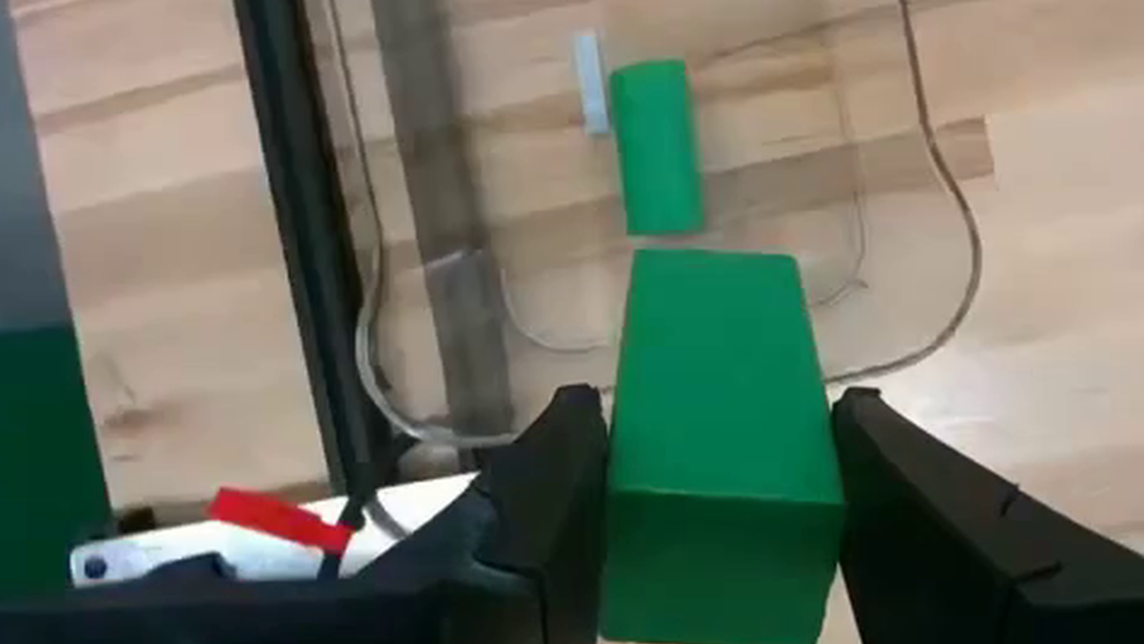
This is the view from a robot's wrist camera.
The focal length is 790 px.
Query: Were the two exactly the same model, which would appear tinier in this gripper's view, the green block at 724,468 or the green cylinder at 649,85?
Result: the green cylinder
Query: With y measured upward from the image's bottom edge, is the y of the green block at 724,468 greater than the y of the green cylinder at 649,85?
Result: no
